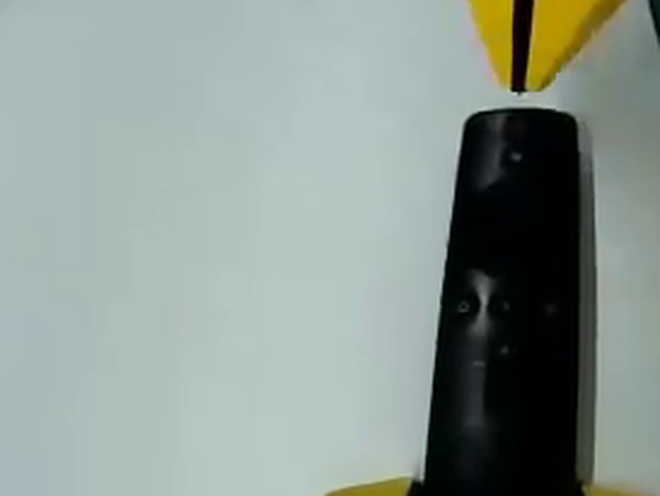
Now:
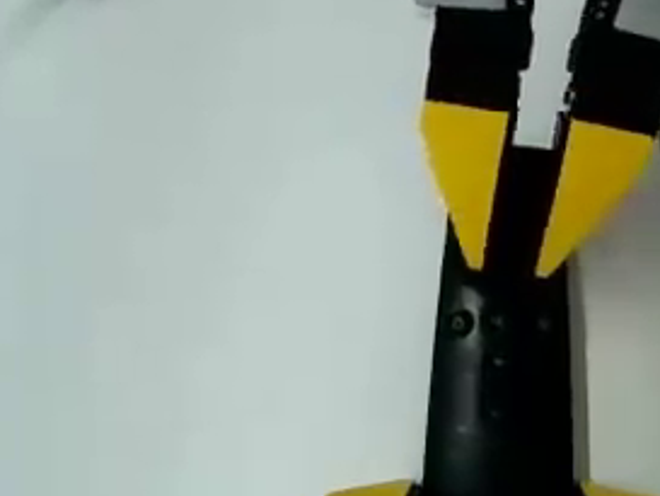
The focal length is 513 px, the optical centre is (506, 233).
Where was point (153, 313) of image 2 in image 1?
[144, 299]
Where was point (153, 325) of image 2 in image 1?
[145, 312]
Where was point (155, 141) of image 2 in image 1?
[137, 110]
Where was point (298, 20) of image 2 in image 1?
out of view
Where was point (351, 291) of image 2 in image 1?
[345, 269]
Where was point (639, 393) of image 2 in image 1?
[647, 377]
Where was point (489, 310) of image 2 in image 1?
[497, 295]
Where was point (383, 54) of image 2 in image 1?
[372, 3]
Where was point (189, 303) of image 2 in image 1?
[180, 287]
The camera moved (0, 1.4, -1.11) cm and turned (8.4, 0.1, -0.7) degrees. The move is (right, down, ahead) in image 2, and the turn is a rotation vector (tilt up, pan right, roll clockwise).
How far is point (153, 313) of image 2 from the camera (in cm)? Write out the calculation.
Same point in image 1: (144, 299)
Lens distortion: too large to triangulate
Depth by eye ≈ 15.4 cm
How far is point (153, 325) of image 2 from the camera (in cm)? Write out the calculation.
Same point in image 1: (145, 312)
Lens distortion: too large to triangulate
Depth by eye ≈ 15.1 cm
